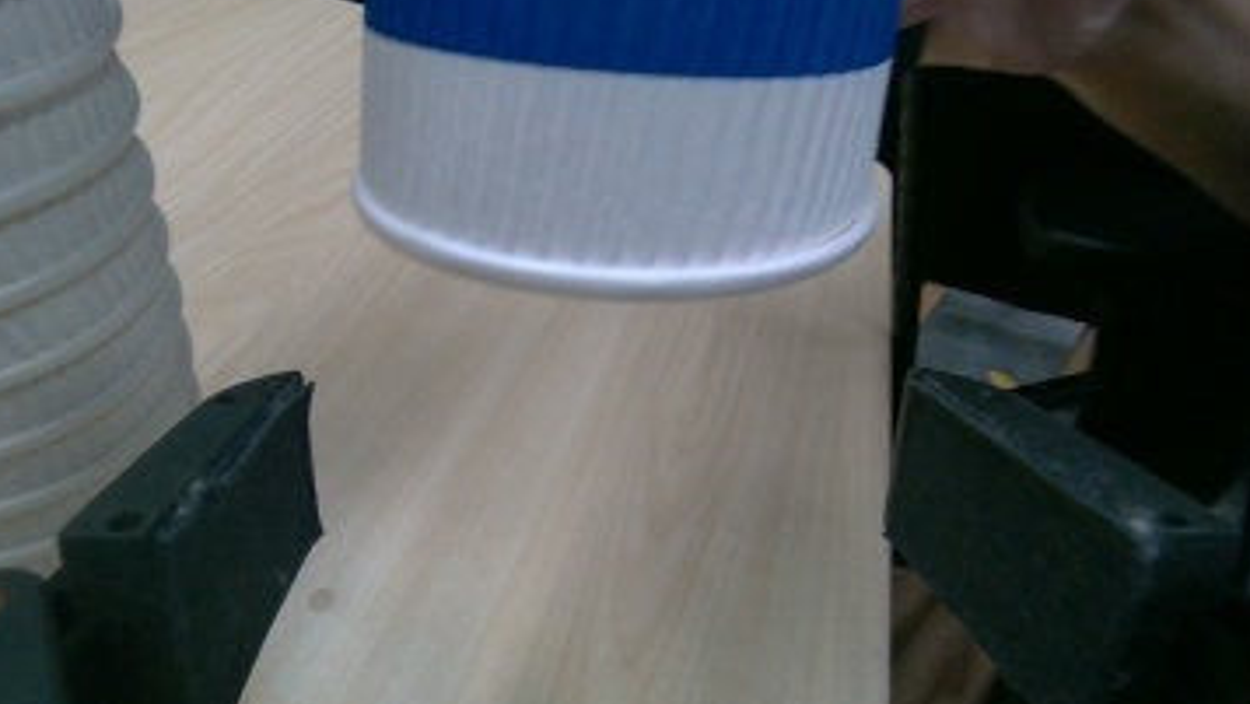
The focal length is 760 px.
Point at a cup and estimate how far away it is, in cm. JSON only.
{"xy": [625, 92], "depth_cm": 8.2}
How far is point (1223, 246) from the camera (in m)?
0.306
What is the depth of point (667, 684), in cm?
19.9
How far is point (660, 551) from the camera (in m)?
0.230
